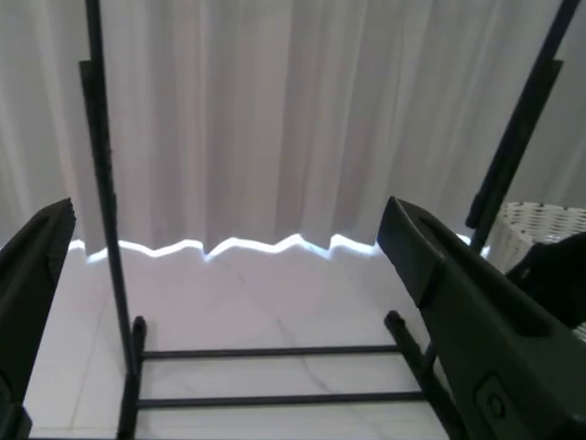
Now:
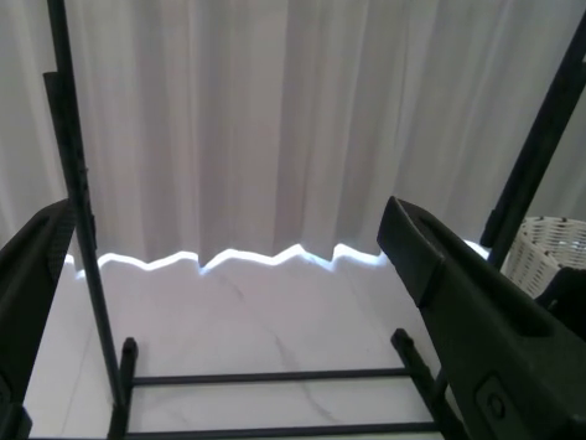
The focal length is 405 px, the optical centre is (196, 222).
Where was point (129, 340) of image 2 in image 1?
[139, 318]
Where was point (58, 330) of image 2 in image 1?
[71, 309]
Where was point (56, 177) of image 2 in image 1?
[70, 165]
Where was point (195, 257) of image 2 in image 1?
[199, 245]
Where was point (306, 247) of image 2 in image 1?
[305, 236]
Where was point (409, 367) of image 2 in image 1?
[400, 344]
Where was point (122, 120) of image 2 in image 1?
[133, 112]
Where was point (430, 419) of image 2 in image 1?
[418, 389]
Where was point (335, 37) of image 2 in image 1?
[335, 38]
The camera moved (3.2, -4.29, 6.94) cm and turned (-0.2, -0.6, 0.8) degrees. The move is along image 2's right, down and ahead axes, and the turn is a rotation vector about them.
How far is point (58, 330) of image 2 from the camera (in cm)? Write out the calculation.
Match in image 1: (71, 309)
Lens distortion: small
Without the rotation = (71, 309) rotated by (0.2, 0.6, -0.8) degrees = (77, 309)
Disparity in y = 309 − 330 = -21 px
Pixels from centre = 309 − 222 = 87 px
Depth = (focal length × move down − pixels from centre × move ahead) ÷ disparity = (405 × (-4.29) − 87 × 6.94) ÷ (-21) = (-1737.45 − 603.78) ÷ (-21) = -2341.23 ÷ (-21) = 111.5 cm
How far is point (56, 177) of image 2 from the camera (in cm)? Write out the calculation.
Match in image 1: (70, 165)
Lens distortion: small
Without the rotation = (70, 165) rotated by (0.2, 0.6, -0.8) degrees = (74, 165)
Disparity in x = 74 − 56 = 18 px
Pixels from centre = 74 − 196 = -122 px
Depth = (focal length × move right − pixels from centre × move ahead) ÷ disparity = (405 × 3.2 − (-122) × 6.94) ÷ 18 = (1296 − (-846.68)) ÷ 18 = 2142.68 ÷ 18 = 119.0 cm
